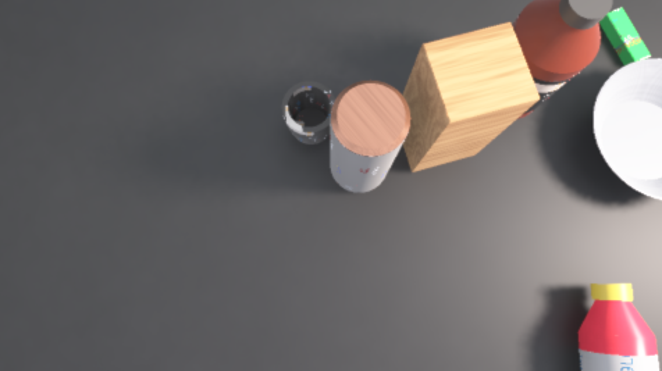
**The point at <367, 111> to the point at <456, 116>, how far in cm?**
5.7 cm

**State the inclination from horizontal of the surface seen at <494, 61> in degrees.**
0°

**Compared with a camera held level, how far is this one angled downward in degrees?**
78°

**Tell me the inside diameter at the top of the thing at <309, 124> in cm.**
3.7 cm

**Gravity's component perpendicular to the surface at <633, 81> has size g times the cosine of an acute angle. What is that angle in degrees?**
54°

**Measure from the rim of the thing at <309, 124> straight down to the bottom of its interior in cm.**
4.2 cm

